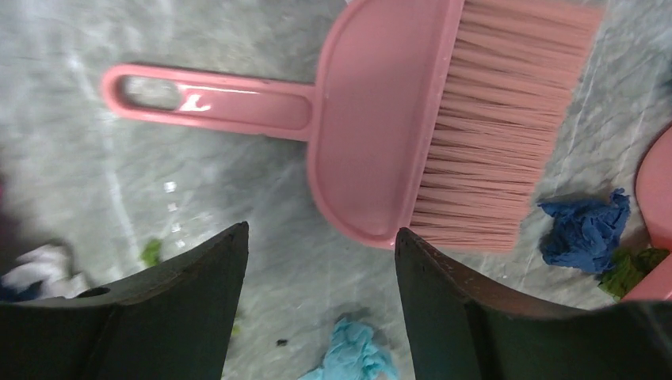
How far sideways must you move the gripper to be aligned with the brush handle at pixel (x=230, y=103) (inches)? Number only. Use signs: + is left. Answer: +1.5
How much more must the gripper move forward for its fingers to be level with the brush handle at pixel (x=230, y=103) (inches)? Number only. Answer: 1.5
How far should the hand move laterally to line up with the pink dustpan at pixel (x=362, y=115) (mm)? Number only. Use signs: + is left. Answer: -18
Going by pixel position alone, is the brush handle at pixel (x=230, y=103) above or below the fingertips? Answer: above
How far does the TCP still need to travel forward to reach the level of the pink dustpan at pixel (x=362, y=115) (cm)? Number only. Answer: 4.0
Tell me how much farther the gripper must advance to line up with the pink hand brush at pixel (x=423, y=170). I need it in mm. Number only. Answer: 26
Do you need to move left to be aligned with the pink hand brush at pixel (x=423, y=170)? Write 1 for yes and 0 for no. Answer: 0
